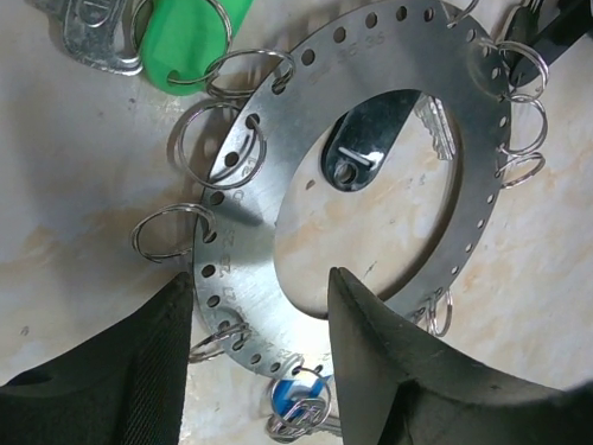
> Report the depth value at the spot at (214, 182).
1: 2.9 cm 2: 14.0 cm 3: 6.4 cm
2
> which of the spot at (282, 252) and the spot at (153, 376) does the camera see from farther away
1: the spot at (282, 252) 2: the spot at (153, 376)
1
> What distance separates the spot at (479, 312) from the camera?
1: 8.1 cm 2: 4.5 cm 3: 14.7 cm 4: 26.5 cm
4
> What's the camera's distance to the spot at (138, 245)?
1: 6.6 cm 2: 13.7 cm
2
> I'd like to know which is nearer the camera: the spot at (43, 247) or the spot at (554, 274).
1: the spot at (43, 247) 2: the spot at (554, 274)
1
